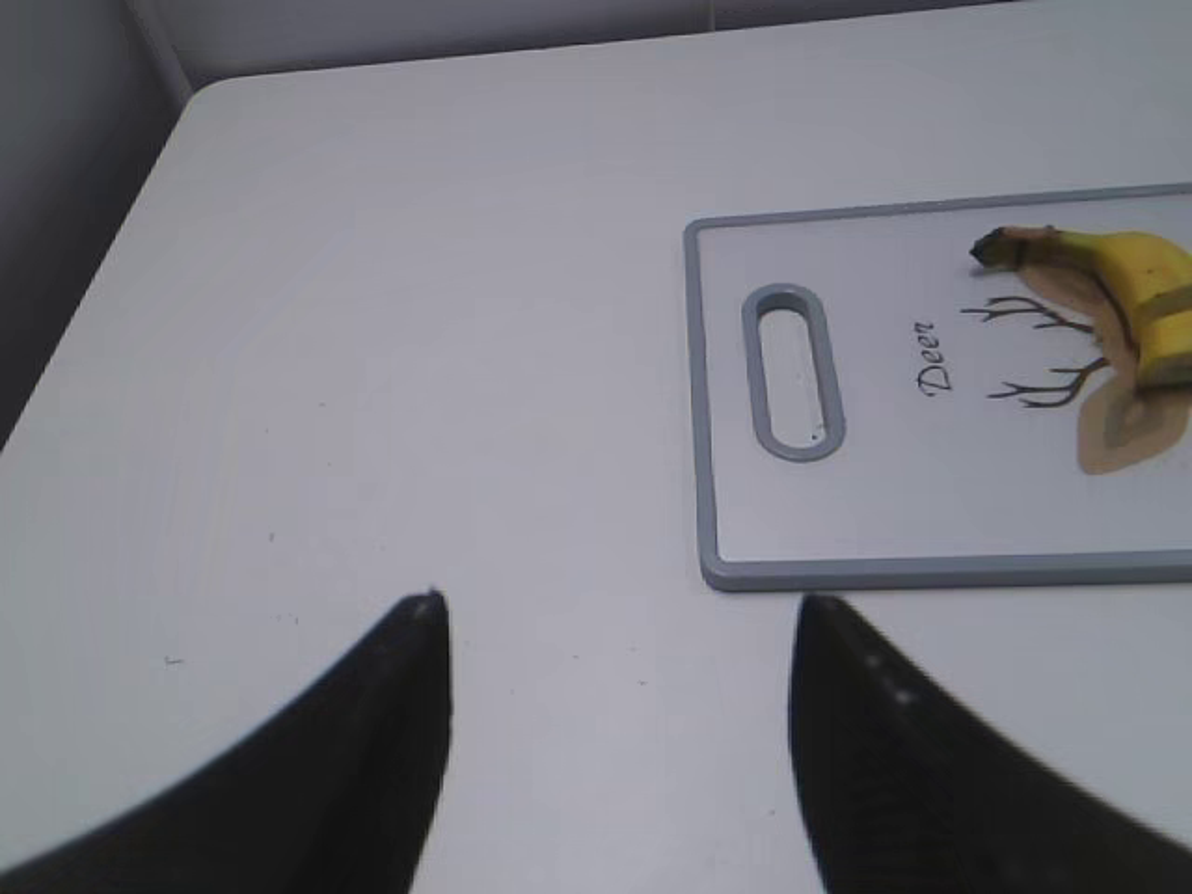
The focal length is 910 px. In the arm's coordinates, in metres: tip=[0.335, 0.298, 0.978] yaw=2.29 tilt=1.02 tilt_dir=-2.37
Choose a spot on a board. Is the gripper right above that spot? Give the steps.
Board: pixel (878, 561)
Where the gripper would land: below the image
Gap right in the image ~ 0.088 m
Gap up in the image ~ 0.131 m
Image right, in the arm's axes = (cos(yaw), sin(yaw)) = (cos(2.29), sin(2.29)) = (-0.659, 0.752)
Image up, in the arm's axes = (-sin(yaw), cos(yaw)) = (-0.752, -0.659)
Move = gap right * image right + gap up * image up = 0.088 * (-0.659, 0.752) + 0.131 * (-0.752, -0.659) = (-0.157, -0.020) m
New position = tip + move = (0.335, 0.298) + (-0.157, -0.020) = (0.178, 0.278) m
Distance to move = sqrt((-0.157)**2 + (-0.020)**2) = 0.158 m
Lined up (within 0.02 m)? 0.158 >= 0.02, so no
